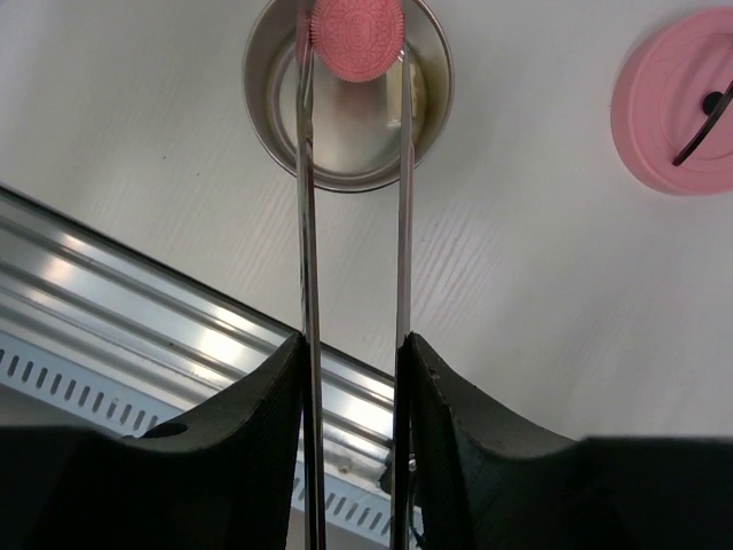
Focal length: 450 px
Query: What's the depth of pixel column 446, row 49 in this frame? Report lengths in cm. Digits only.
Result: 26.1
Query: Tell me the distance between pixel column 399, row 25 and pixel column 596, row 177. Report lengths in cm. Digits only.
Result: 20.1
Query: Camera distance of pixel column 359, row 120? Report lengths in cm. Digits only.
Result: 30.5
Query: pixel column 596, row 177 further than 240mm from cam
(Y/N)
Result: Y
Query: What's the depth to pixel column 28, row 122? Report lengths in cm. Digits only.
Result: 30.3
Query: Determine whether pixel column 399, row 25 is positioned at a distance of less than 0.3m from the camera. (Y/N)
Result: Y
